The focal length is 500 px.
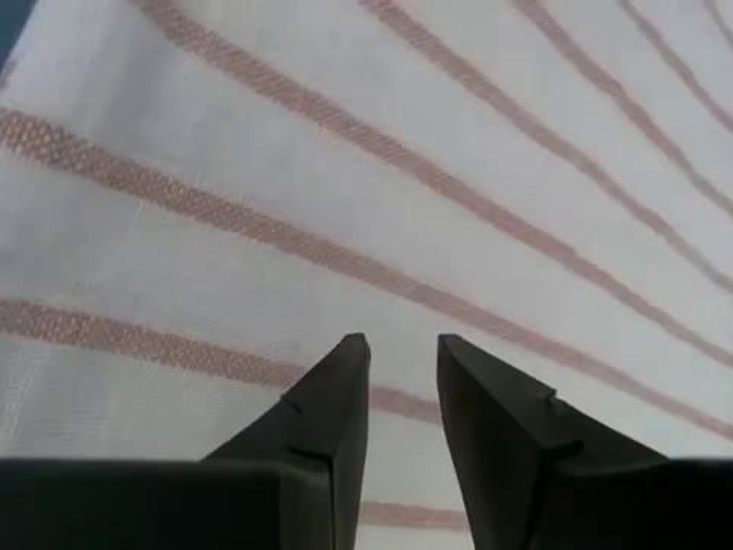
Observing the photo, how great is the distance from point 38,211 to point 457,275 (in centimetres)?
11.6

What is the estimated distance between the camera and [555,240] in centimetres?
18.7

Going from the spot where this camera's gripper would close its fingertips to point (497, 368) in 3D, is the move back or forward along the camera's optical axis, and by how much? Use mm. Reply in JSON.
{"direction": "back", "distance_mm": 23}

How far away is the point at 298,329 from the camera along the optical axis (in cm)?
13.4

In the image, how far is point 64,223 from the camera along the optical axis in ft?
0.34

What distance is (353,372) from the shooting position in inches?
3.36

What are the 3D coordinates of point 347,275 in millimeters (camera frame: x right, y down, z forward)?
(-6, 0, 141)

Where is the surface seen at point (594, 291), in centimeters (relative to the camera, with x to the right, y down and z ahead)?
(9.2, 0.7, 20.0)

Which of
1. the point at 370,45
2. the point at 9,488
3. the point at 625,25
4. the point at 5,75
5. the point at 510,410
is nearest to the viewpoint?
the point at 9,488

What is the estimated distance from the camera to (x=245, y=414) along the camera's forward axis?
12.7 cm

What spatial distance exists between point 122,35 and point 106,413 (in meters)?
0.08

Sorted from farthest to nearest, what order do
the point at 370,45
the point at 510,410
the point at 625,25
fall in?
the point at 625,25 → the point at 370,45 → the point at 510,410

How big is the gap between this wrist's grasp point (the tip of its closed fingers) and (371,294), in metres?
0.04

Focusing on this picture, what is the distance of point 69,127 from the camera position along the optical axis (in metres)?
0.10

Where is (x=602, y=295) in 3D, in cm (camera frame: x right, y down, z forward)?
(9.6, 0.9, 20.3)

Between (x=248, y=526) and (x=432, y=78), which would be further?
(x=432, y=78)

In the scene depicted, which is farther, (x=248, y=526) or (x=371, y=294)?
(x=371, y=294)

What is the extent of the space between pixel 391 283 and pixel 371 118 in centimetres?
4.8

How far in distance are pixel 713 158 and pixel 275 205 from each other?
0.23 m

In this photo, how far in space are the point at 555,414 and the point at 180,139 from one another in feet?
0.32

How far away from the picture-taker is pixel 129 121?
109mm

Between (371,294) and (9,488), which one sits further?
(371,294)

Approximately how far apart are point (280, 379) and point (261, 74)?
0.08 metres

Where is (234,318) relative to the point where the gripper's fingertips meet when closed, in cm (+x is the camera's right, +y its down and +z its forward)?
(-4.1, -1.0, 1.5)

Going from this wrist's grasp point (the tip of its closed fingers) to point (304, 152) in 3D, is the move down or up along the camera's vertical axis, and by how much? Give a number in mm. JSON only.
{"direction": "up", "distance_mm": 53}

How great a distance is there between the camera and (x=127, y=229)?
110 millimetres

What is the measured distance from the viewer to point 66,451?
105 mm
